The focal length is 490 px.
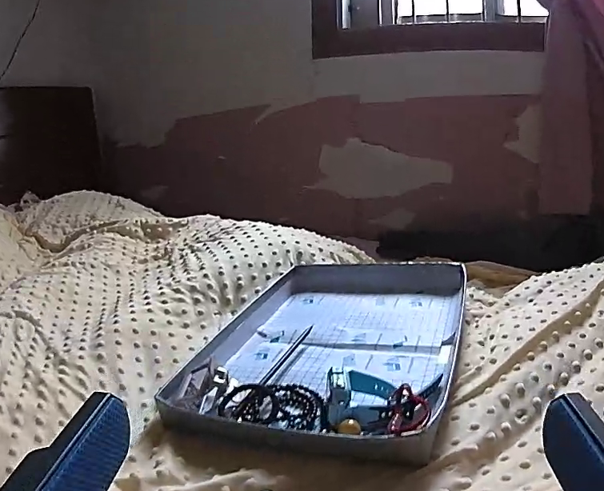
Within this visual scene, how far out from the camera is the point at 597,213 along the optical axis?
103.8 cm

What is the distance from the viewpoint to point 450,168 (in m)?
1.250

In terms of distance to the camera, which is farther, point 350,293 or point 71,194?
point 71,194

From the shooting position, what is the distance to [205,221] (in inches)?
36.61

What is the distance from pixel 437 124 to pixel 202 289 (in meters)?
0.856

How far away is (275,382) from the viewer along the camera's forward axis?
0.474 metres

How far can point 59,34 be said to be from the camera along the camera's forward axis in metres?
1.491

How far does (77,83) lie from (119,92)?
168 millimetres

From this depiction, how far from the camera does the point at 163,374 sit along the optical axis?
19.85 inches

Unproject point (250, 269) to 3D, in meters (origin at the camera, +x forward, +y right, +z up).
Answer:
(0.699, -0.073, -0.033)

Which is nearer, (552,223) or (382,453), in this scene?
(382,453)

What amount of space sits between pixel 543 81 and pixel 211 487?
1152mm

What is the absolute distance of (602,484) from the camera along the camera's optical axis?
0.074 meters

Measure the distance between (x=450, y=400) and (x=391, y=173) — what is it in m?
0.981

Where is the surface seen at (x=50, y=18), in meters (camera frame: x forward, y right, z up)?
(1.443, -0.896, 0.800)

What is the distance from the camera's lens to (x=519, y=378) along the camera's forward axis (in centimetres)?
40.6

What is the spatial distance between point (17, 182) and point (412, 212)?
120.7cm

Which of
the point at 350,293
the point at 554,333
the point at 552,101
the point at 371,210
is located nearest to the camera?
the point at 554,333

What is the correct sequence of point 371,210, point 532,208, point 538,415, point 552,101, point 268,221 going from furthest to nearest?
point 268,221 > point 371,210 > point 532,208 > point 552,101 > point 538,415

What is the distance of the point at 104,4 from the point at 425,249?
149.9 centimetres

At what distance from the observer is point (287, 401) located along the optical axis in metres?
0.440

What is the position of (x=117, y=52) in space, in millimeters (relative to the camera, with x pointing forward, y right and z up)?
(1638, -691, 715)

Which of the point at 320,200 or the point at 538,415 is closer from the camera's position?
the point at 538,415
